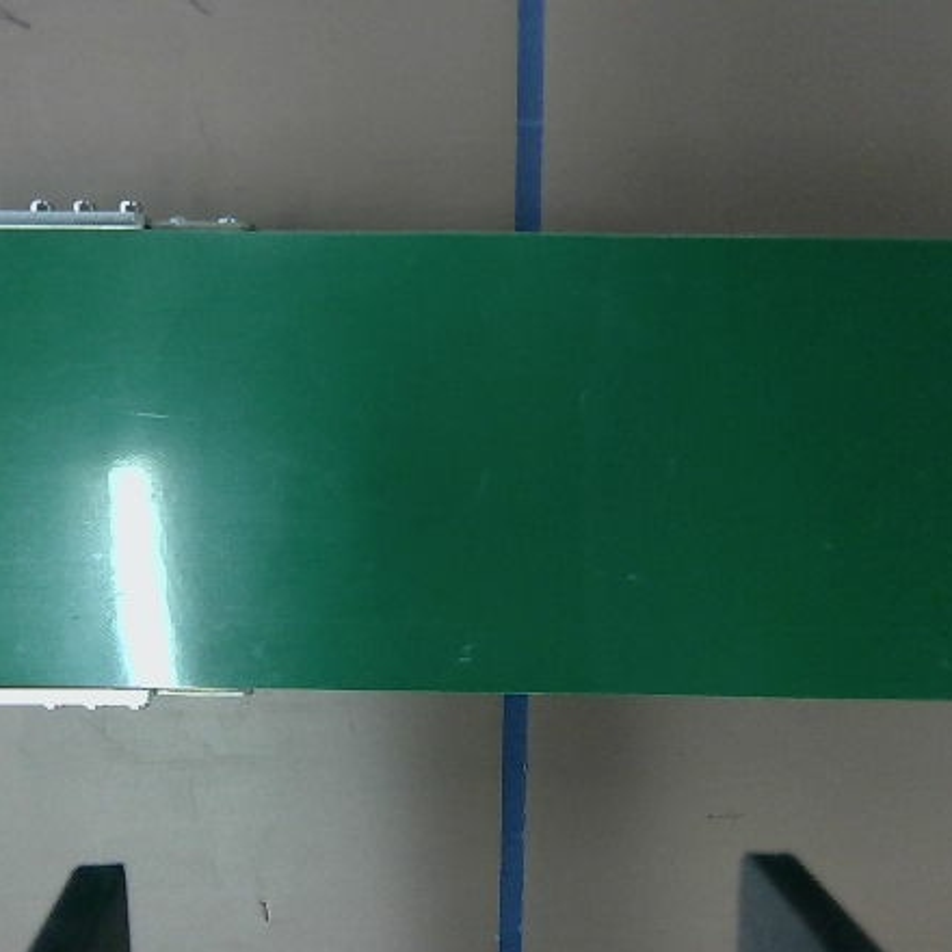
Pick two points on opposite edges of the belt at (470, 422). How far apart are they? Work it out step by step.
Actual size: about 14.8 cm
Edges: (467, 692), (473, 237)
Size in the image = sqrt((473 - 467)^2 + (692 - 237)^2) = 455 px
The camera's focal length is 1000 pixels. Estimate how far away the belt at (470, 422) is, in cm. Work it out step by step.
Distance = focal length * actual size / size in the image = 1000 * 14.8 / 455 = 32.5 cm
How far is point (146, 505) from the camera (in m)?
0.33
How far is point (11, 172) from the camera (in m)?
0.38
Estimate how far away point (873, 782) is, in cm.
40.9
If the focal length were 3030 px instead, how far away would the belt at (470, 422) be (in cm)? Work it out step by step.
Distance = focal length * actual size / size in the image = 3030 * 14.8 / 455 = 98.6 cm
